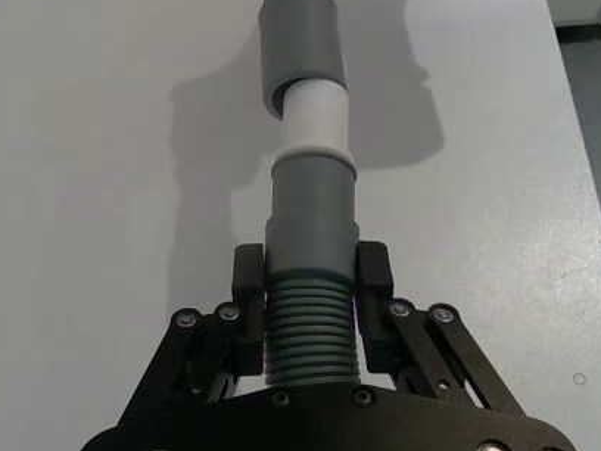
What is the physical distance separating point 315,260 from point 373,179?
0.399 feet

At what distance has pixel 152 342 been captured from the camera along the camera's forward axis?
24.2 centimetres

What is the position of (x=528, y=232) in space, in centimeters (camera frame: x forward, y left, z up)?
(26.4, -10.3, -0.3)

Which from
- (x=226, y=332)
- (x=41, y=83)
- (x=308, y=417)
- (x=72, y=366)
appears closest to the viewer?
(x=308, y=417)

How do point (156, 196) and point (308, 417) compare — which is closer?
point (308, 417)

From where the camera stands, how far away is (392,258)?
258 mm

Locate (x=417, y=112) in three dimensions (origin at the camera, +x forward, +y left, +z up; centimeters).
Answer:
(29.4, -5.9, 5.7)

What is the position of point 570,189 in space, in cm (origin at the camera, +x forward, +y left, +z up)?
(27.3, -12.7, 1.7)

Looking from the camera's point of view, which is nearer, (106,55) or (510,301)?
(510,301)

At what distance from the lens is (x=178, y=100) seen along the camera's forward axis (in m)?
0.297

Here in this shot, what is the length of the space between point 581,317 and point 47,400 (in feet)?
0.725

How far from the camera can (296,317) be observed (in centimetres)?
15.9

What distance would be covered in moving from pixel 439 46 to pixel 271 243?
0.641ft

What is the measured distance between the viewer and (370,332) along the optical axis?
0.155 meters

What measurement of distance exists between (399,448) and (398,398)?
0.041ft

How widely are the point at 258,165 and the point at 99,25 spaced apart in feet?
0.440

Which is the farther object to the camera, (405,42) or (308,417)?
(405,42)

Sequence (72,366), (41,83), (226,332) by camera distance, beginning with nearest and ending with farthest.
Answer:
(226,332) → (72,366) → (41,83)

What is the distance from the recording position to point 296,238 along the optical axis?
167mm

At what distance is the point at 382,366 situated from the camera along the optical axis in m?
0.156

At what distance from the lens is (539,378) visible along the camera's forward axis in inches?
9.24

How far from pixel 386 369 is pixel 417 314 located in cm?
1.7

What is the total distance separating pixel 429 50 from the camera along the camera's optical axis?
1.022 ft
